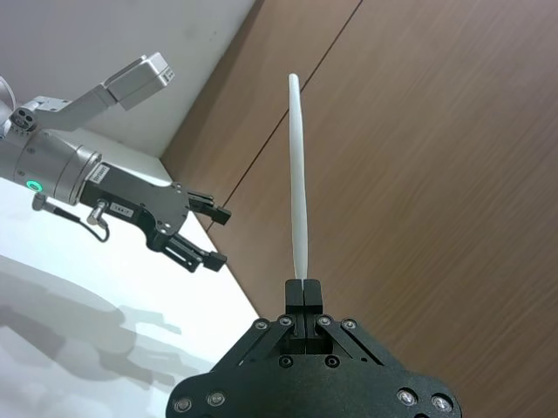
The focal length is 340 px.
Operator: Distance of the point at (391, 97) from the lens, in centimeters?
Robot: About 54.8 cm.
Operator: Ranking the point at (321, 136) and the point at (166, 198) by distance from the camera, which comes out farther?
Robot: The point at (321, 136).
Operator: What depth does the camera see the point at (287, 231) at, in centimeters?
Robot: About 62.8 cm.
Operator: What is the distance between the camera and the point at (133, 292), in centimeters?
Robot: About 47.5 cm.
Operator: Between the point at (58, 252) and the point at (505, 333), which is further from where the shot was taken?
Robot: The point at (58, 252).
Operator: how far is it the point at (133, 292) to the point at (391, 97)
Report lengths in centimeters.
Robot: About 48.7 cm.
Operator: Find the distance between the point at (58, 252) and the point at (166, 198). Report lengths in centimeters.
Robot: About 21.4 cm.
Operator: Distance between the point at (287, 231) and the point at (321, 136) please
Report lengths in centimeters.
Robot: About 18.5 cm.
